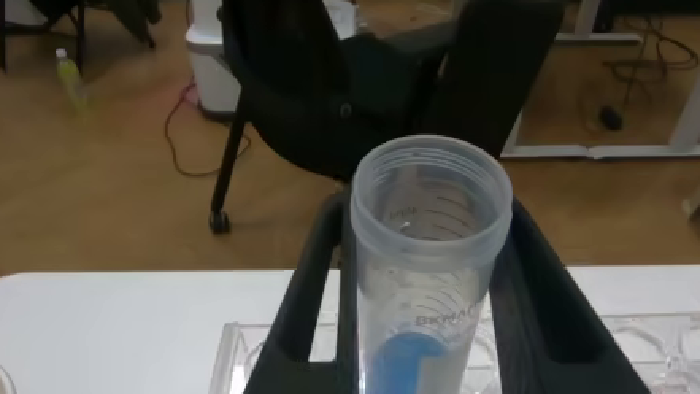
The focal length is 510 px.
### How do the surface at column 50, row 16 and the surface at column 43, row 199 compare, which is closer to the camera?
surface at column 43, row 199

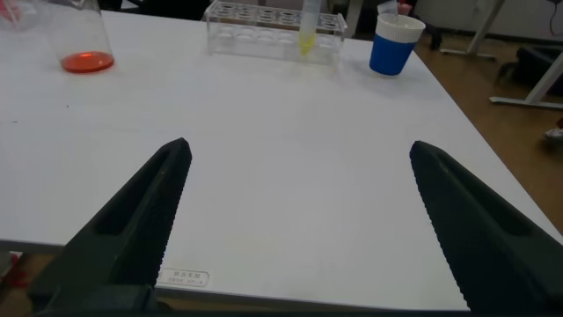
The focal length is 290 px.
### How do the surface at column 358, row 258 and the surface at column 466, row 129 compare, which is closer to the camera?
surface at column 358, row 258

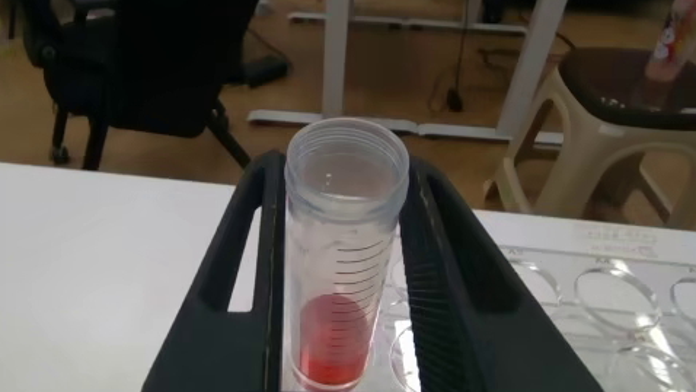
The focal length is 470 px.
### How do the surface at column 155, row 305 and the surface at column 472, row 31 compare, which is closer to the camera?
surface at column 155, row 305

